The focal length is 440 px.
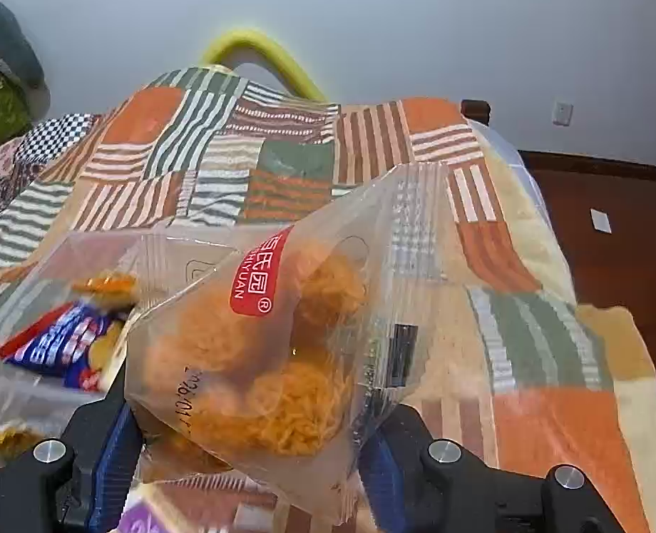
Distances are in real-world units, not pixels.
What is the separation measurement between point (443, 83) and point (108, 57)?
51.12 inches

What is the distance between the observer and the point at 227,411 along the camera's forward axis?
0.087 metres

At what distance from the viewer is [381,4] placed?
4.396 ft

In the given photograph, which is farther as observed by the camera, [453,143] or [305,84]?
[305,84]

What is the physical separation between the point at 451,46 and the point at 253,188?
1.226 m

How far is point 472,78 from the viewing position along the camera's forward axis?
1506 mm

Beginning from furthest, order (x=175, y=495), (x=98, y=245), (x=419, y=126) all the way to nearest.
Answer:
(x=419, y=126)
(x=98, y=245)
(x=175, y=495)

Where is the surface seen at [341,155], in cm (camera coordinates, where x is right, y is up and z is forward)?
(2.3, 16.7, 65.8)

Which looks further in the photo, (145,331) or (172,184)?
(172,184)

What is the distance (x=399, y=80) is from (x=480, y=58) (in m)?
0.332

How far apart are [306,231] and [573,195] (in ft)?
5.934

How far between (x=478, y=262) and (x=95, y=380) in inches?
15.28

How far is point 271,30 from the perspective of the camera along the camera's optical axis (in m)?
1.406

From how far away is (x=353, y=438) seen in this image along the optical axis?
0.089 m

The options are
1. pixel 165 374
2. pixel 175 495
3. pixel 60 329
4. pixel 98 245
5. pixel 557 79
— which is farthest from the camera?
pixel 557 79

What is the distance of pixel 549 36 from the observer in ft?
4.466

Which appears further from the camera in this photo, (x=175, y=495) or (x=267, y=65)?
(x=267, y=65)

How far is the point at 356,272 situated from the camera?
0.282ft

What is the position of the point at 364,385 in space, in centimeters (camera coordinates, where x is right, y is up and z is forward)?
(0.8, -2.4, 8.6)

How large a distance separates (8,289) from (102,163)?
34.5 cm

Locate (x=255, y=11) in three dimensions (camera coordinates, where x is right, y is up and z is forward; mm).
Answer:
(-219, 900, 1357)

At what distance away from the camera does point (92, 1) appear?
1.271m

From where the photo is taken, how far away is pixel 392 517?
0.071 m
